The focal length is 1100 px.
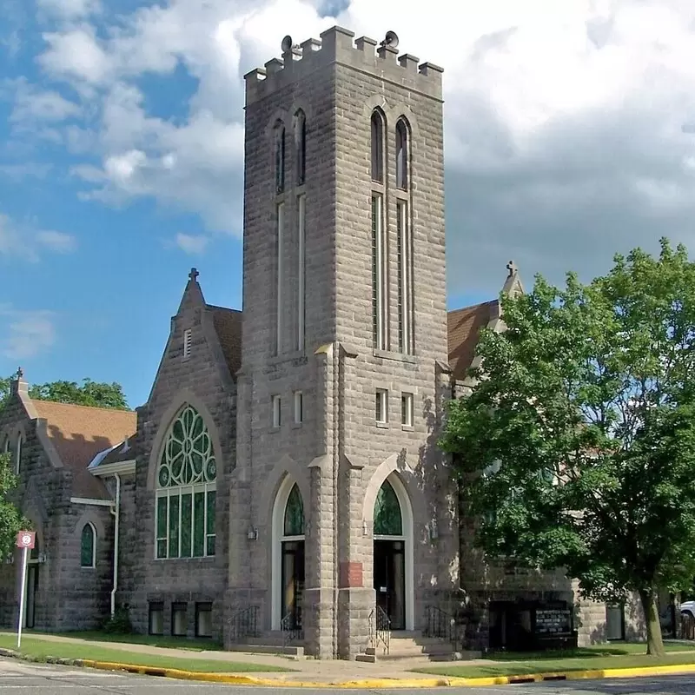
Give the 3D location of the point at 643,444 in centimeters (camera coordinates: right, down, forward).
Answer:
(773, 253, 2878)

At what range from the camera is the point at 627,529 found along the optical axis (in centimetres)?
2989

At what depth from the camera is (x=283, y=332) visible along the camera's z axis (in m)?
33.7

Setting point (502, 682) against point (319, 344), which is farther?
point (319, 344)

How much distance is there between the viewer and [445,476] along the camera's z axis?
33281 mm

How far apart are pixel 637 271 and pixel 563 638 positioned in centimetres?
1192

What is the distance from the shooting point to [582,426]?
30.0 meters

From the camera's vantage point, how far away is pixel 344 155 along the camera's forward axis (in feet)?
108

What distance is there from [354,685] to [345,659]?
21.2 feet

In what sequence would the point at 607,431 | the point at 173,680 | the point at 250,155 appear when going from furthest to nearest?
1. the point at 250,155
2. the point at 607,431
3. the point at 173,680

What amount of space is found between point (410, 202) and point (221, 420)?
9.41 metres

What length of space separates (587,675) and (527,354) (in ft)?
28.4

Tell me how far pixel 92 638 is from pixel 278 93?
1872 cm

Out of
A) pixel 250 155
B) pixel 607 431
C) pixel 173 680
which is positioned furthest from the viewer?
pixel 250 155

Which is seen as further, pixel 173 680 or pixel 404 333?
pixel 404 333

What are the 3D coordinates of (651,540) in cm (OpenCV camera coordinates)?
(793, 504, 2870)

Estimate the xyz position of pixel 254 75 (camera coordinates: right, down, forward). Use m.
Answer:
(-3.08, -8.97, 36.28)

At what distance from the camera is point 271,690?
67.4ft

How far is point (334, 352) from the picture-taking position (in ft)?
104

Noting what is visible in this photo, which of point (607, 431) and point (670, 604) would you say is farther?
point (670, 604)

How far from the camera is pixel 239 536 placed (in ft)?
109

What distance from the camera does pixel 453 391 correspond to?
34469mm

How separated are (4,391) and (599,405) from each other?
49288 mm
